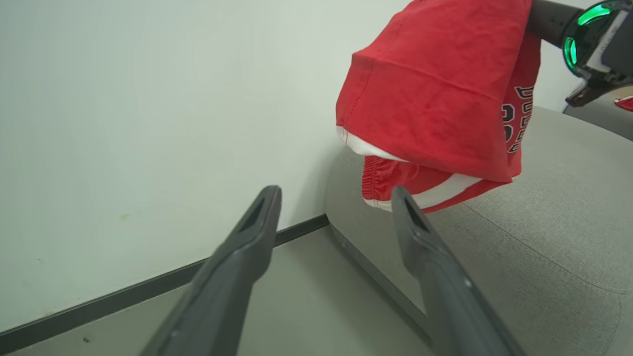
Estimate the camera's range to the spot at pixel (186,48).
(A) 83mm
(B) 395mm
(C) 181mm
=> B
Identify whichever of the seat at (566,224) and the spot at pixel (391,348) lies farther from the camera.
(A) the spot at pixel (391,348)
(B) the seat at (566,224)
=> A
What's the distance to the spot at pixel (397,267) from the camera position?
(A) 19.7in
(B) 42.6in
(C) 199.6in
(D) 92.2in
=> A
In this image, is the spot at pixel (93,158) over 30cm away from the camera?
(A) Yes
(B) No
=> A
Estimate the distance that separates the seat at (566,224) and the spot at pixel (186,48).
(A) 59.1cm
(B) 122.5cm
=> A
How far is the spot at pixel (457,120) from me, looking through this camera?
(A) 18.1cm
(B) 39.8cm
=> A
